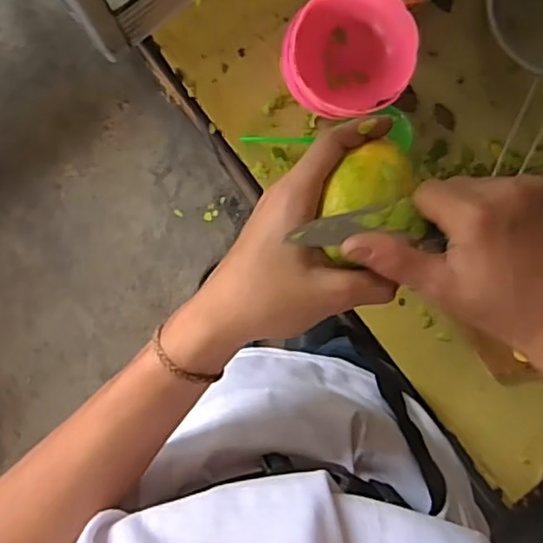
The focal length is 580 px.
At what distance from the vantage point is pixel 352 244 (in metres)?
0.302

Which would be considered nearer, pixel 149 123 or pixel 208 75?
pixel 208 75

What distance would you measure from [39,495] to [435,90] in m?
0.615

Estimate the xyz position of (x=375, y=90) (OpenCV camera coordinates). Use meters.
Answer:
(0.118, -0.205, 0.630)

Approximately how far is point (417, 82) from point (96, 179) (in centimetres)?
103.2

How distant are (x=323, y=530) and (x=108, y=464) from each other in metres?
0.121

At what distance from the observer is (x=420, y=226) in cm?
32.1

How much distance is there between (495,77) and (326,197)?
51.2 cm

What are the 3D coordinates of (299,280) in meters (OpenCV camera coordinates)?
(0.015, 0.004, 0.310)

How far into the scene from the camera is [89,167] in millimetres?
1507

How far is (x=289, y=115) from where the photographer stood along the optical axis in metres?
0.680

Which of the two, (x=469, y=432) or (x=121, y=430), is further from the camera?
(x=469, y=432)

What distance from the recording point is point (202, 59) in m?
0.678

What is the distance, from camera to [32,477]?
31.9 centimetres

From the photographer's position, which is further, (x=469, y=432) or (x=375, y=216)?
(x=469, y=432)

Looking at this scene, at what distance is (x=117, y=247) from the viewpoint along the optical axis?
1.501 metres

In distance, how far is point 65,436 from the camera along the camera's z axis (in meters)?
0.319

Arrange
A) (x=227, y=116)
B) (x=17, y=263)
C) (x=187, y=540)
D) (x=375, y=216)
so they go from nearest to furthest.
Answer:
1. (x=187, y=540)
2. (x=375, y=216)
3. (x=227, y=116)
4. (x=17, y=263)

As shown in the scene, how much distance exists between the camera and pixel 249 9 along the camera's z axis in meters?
0.683

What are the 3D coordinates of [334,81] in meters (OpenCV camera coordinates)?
(0.074, -0.225, 0.658)

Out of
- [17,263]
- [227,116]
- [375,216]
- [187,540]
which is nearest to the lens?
[187,540]

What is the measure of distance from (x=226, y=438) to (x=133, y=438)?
88 millimetres
